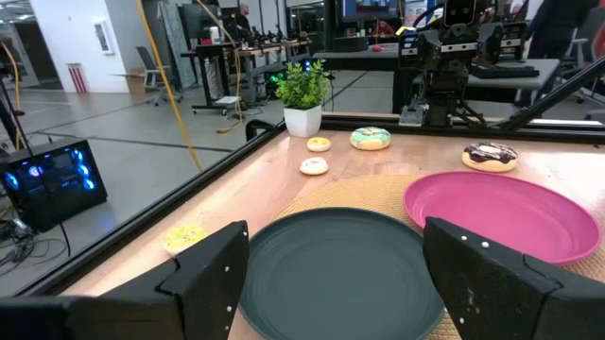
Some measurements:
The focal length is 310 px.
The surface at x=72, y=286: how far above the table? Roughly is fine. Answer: 0 cm
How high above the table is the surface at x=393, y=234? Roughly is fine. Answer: 2 cm
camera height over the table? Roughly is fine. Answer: 23 cm
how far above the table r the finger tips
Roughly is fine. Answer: 17 cm
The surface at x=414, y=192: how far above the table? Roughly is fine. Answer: 2 cm
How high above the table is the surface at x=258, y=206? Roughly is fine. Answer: 0 cm
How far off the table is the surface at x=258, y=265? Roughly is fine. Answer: 2 cm
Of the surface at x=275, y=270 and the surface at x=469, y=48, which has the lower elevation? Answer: the surface at x=275, y=270
